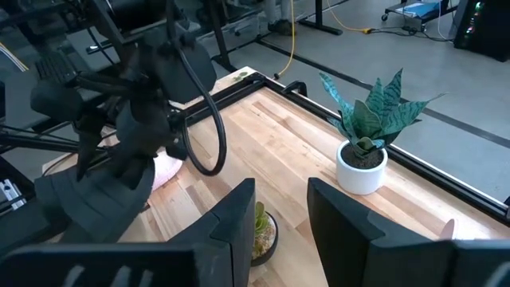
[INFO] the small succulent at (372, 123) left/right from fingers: right 17.9 cm
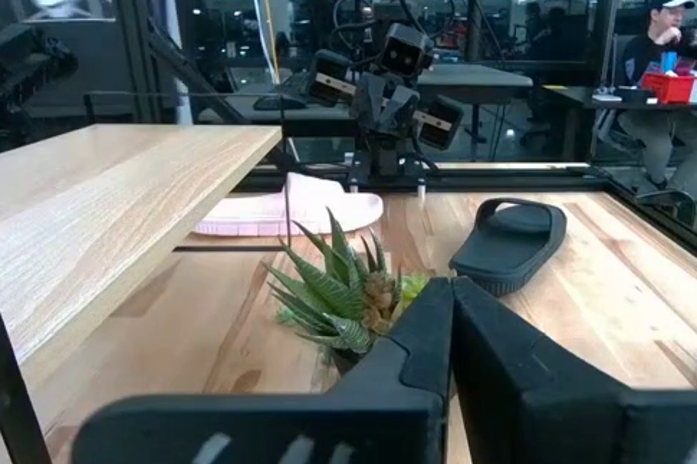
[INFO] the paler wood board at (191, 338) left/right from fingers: left 19.6 cm
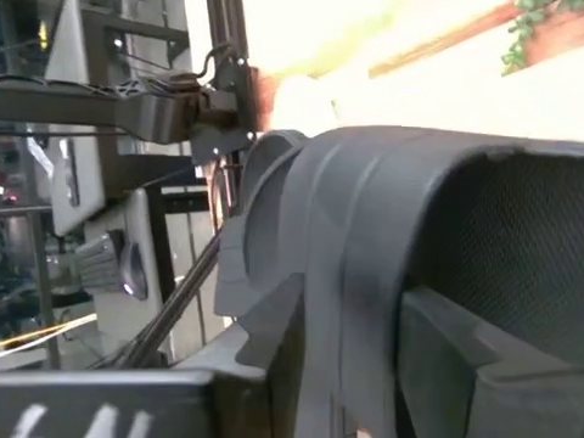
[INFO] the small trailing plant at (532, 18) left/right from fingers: right 15.7 cm
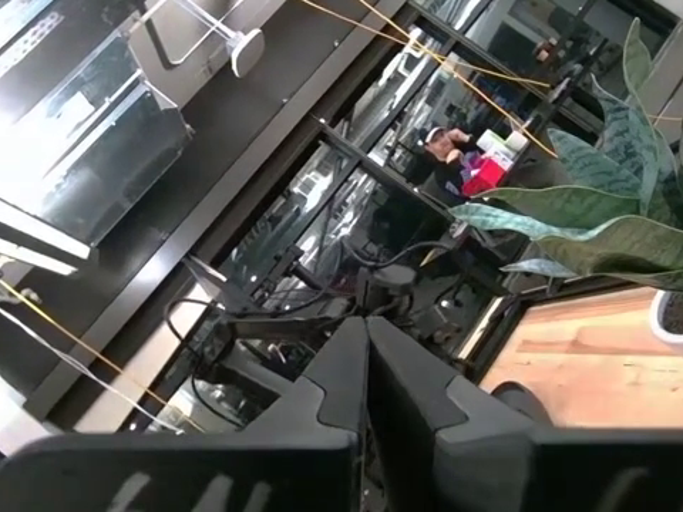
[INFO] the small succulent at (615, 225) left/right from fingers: right 15.6 cm
